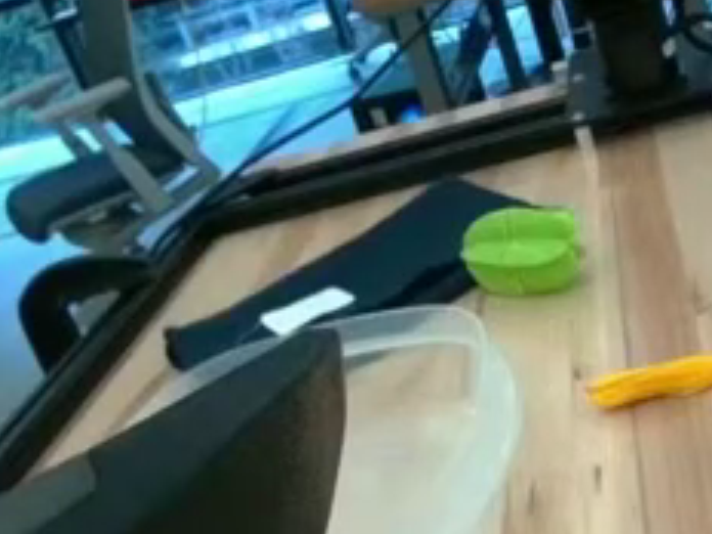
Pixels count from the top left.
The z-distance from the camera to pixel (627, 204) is 60.6 cm.
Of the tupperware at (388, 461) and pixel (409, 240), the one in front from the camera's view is the tupperware at (388, 461).
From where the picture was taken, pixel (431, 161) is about 78.2 cm away.
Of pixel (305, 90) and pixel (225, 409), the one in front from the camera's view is pixel (225, 409).
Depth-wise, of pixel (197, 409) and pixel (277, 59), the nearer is pixel (197, 409).
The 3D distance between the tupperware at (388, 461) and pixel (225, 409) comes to 36.4 cm.
